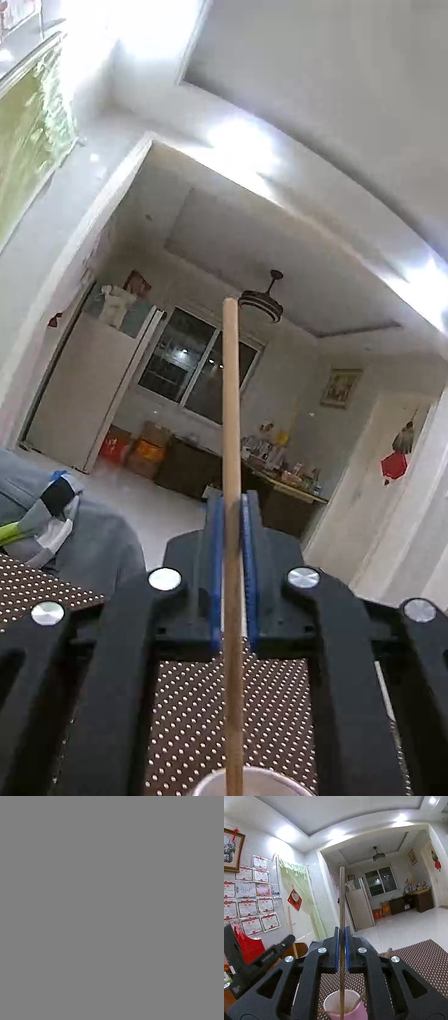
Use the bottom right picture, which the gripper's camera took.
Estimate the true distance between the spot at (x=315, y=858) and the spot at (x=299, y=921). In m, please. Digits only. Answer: 1.43
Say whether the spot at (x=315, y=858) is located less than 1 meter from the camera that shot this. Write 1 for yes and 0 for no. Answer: 0
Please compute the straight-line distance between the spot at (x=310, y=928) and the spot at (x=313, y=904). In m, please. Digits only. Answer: 0.49
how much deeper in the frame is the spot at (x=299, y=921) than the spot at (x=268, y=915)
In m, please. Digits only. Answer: 0.69
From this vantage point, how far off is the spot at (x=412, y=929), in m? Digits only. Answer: 1.93
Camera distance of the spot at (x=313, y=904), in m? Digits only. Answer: 2.21
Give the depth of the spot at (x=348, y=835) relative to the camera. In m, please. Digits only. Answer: 1.94
